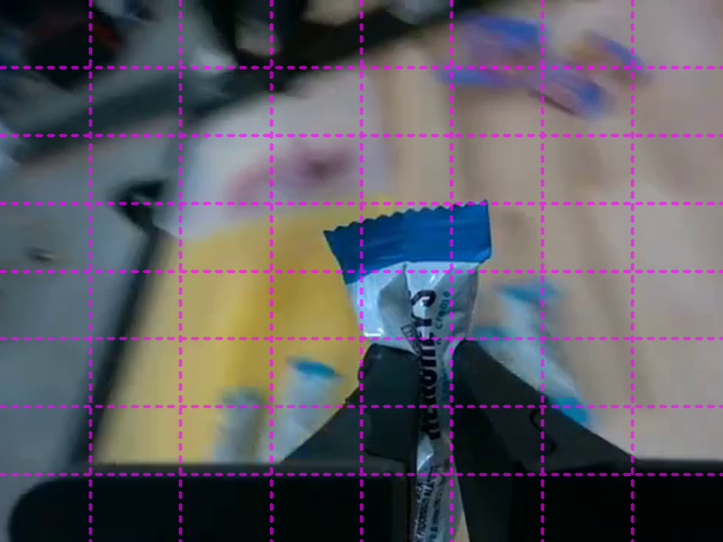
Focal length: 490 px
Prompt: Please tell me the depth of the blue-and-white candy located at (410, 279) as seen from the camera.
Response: about 96 mm

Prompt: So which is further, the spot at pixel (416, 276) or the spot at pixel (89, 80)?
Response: the spot at pixel (89, 80)

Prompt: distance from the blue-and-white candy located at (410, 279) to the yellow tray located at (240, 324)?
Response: about 332 mm

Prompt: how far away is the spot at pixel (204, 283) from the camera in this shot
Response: about 450 mm

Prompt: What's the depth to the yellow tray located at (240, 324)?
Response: about 406 mm

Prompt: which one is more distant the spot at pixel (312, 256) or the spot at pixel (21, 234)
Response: the spot at pixel (21, 234)

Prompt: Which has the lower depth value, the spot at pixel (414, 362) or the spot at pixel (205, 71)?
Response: the spot at pixel (414, 362)

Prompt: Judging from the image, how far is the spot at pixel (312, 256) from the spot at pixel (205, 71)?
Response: about 399 mm

